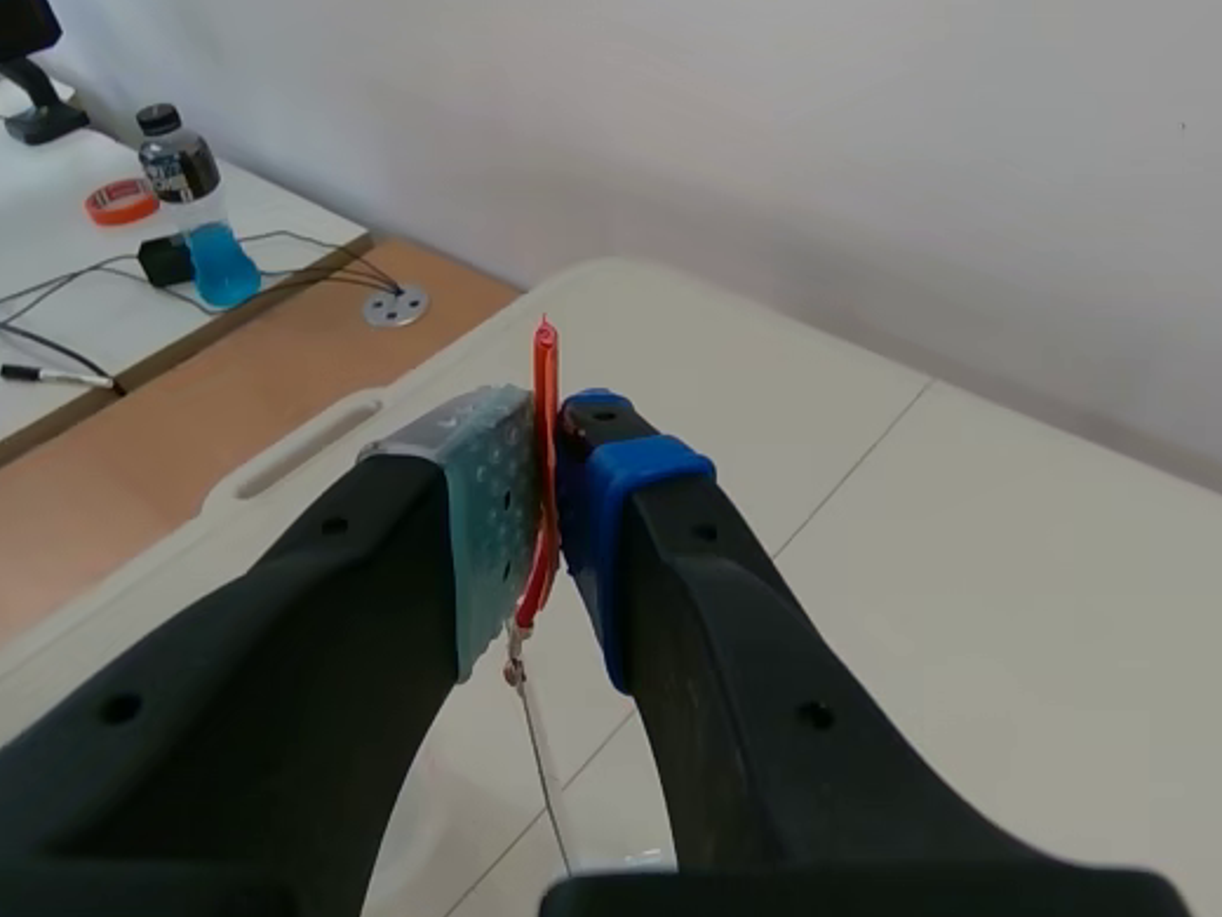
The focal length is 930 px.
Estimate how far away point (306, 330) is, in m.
1.018
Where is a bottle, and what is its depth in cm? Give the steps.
Position in the image: (177, 158)
Edges: (153, 107), (241, 302)
Apparent size = sqrt((241 - 153)^2 + (302 - 107)^2) = 214 px
Physical size: about 22.6 cm
Depth = focal length * physical size / apparent size = 930 * 22.6 / 214 = 98.2 cm
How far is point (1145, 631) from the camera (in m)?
0.424
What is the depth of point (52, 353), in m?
0.988
